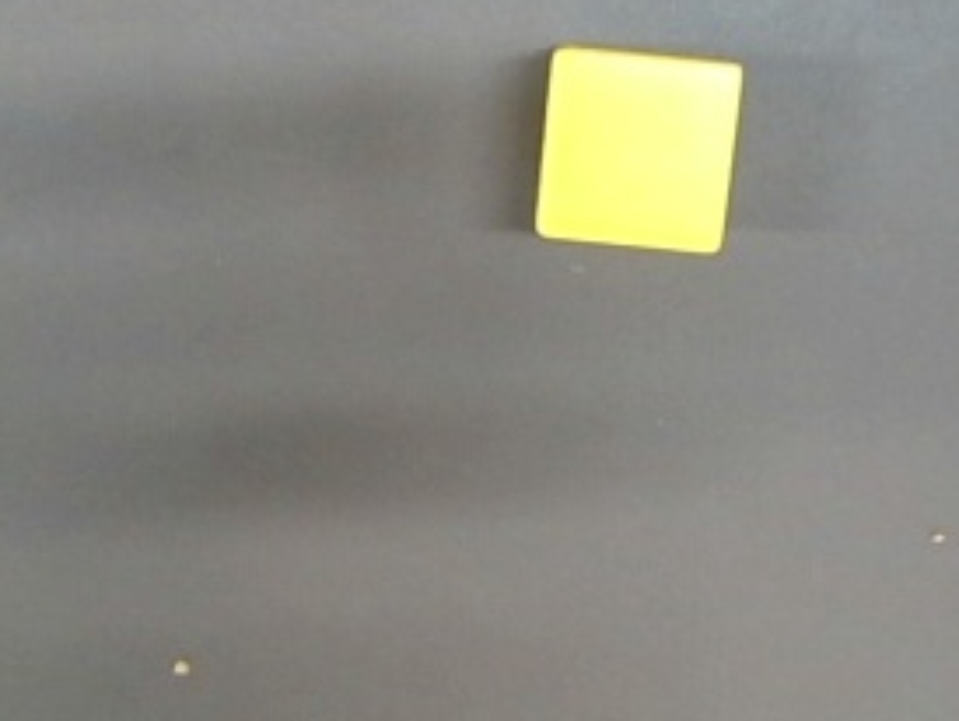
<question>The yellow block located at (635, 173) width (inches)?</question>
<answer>1.9in</answer>
